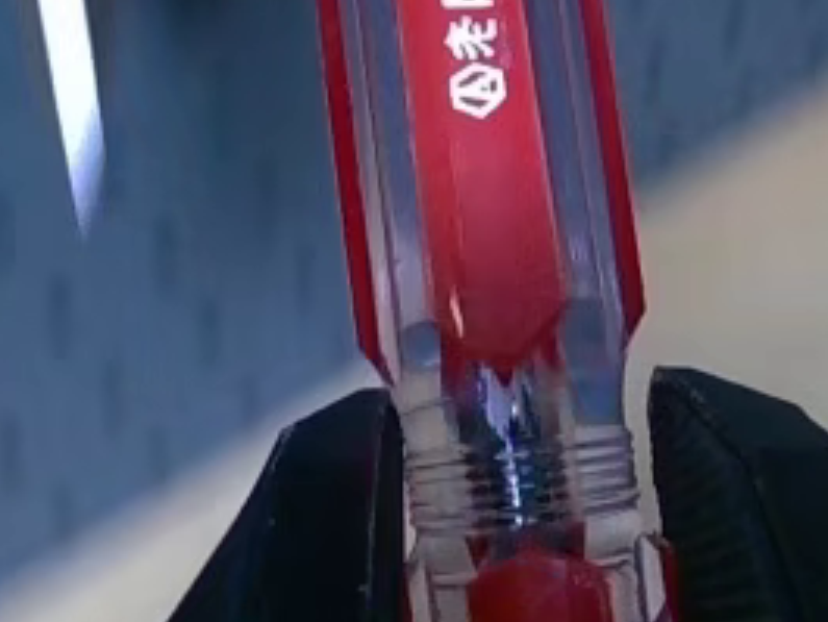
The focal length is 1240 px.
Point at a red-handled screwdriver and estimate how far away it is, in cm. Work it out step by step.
Pixel: (467, 154)
Edge pixels: (361, 336), (642, 297)
Apparent span = sqrt((642 - 361)^2 + (336 - 297)^2) = 284 px
Physical span ≈ 2.3 cm
Depth = focal length * physical span / apparent span = 1240 * 2.3 / 284 = 10.0 cm
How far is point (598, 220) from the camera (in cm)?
9.7
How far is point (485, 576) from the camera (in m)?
0.092
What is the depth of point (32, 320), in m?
0.222
